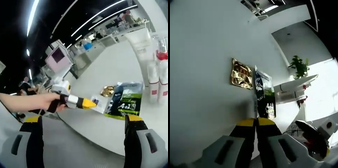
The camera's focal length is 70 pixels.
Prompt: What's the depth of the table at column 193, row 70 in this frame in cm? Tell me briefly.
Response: Around 8.1cm.

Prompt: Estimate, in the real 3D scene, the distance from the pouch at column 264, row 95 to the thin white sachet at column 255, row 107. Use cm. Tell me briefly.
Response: About 5.4cm.

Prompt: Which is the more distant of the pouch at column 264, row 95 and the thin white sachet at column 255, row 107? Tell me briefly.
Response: The pouch.

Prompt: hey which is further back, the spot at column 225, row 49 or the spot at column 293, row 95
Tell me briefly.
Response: The spot at column 293, row 95, it's more distant.

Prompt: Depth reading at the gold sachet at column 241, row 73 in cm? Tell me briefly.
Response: The gold sachet at column 241, row 73 sits about 16.5cm away.

